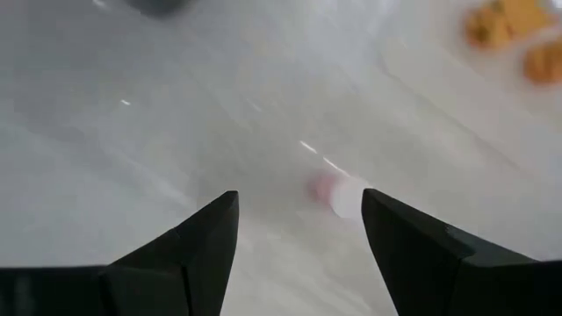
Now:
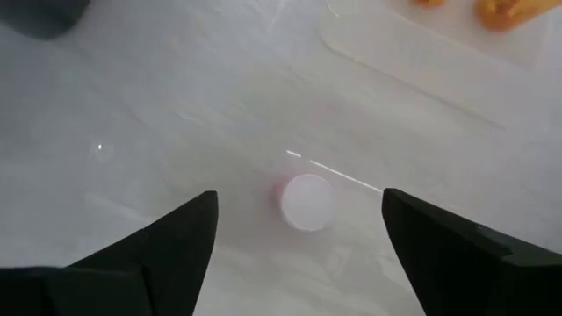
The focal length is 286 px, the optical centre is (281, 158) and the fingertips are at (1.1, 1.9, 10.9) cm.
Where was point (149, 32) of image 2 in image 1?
[240, 27]
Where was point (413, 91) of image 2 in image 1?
[452, 124]
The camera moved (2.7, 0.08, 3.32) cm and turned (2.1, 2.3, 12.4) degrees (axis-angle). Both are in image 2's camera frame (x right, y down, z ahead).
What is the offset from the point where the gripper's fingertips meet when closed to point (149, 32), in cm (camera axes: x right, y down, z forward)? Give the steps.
Same point in image 1: (240, 27)
Lens distortion: small
Without the rotation = (240, 27) rotated by (-2.1, -2.3, -12.4) degrees = (203, 51)
Shift in x = 203 - 149 = 54 px
Pixels from centre = 203 - 281 = -78 px
Depth = (focal length · move right - pixels from centre · move ahead) / shift = (286 · 2.7 - (-78) · 3.32) / 54 = (772.2 - (-258.96)) / 54 = 1031.16 / 54 = 19.1 cm
Right of the camera = (x - centre x) · depth / focal length = (149 - 281) · 19.1 / 286 = -8.8 cm
Down from the camera = (y - centre y) · depth / focal length = (32 - 158) · 19.1 / 286 = -8.4 cm
From the fingertips = (right, down, depth) - fingertips = (-8.8, -8.4, 19.1) - (1.1, 1.9, 10.9) = (-9.9, -10.3, 8.2) cm
Is that point where the fingertips would close? no
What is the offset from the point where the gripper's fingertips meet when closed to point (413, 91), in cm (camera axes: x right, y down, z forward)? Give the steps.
Same point in image 1: (452, 124)
Lens distortion: small, but the shift is too small to rely on once the turn is undone
Depth ≈ 20.6 cm
Right of the camera = (x - centre x) · depth / focal length = (413 - 281) · 20.6 / 286 = 9.5 cm
Down from the camera = (y - centre y) · depth / focal length = (91 - 158) · 20.6 / 286 = -4.8 cm
From the fingertips = (right, down, depth) - fingertips = (9.5, -4.8, 20.6) - (1.1, 1.9, 10.9) = (8.4, -6.7, 9.7) cm
Is that point where the fingertips would close? no
